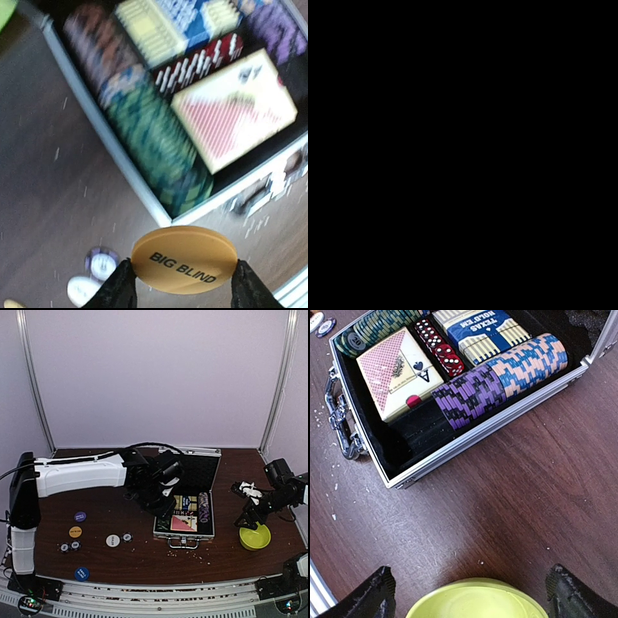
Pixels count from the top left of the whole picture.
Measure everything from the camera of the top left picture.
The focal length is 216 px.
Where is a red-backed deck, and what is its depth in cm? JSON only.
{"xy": [236, 106], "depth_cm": 16.4}
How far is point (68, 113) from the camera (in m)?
0.177
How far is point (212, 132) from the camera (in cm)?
16.5
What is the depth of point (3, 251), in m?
0.185
